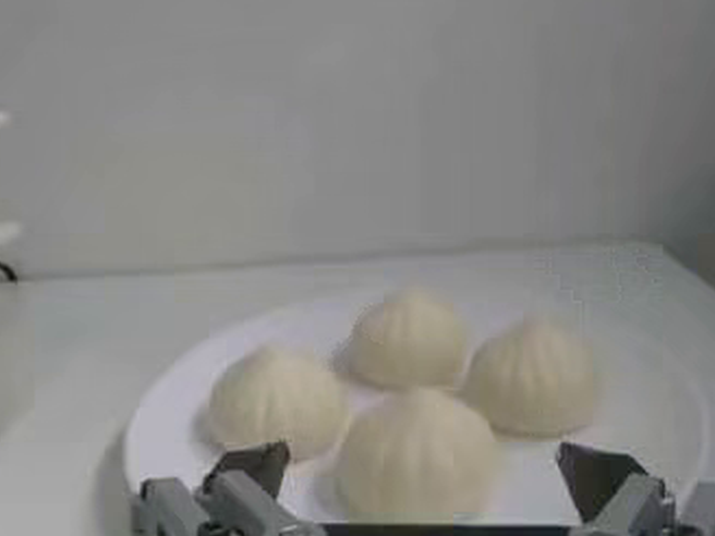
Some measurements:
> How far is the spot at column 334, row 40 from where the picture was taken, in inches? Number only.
25.3
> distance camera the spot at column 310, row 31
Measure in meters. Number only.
0.641
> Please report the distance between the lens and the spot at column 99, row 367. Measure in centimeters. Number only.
53.2
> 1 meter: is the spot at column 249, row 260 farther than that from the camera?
nope
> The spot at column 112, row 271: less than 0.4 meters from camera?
nope
